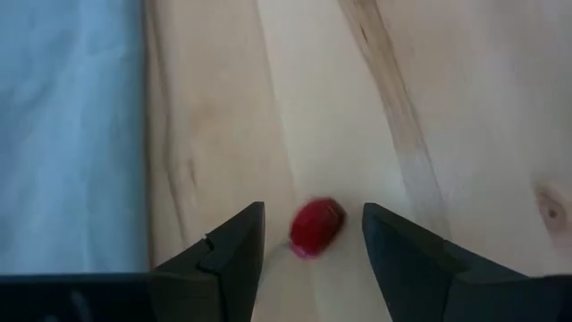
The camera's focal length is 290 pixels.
- What's the offset between my fingertips and the berry, per axis of my own frame? I need it in meters.
- 0.001 m left, 0.002 m down and 0.006 m back, relative to the hand.
